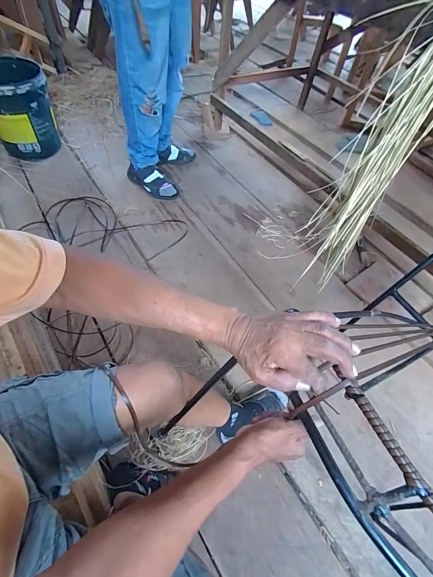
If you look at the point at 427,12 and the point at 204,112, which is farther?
the point at 204,112

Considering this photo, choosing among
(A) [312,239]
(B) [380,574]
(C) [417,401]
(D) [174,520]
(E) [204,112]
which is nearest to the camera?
(D) [174,520]

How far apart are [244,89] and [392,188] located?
49.24 inches

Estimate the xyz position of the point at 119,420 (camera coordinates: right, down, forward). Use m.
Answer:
(-0.158, 0.217, 0.458)

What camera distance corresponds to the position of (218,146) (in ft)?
5.481

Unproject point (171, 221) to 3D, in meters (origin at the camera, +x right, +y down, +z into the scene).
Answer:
(-0.197, -0.286, 1.283)

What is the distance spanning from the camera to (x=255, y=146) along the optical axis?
1.642 meters

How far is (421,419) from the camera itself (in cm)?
83.0

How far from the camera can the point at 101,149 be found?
5.213 feet

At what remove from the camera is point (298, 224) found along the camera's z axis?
1266mm

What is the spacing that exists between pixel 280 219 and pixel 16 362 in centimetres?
111.5

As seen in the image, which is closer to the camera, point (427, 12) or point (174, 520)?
point (174, 520)

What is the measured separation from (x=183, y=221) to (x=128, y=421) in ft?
3.149

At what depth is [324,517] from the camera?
0.713 m

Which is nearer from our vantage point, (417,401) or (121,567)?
(121,567)

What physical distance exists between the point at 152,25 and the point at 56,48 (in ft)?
5.168

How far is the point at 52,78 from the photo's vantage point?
196.4 cm

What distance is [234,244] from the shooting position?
1243mm

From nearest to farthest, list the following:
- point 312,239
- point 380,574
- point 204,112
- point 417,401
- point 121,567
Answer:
point 121,567, point 380,574, point 417,401, point 312,239, point 204,112

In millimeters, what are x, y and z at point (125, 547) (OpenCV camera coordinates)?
(-85, 241, 252)

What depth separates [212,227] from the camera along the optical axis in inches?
51.00

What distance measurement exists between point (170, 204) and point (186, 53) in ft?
1.858

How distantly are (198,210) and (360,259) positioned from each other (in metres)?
0.735
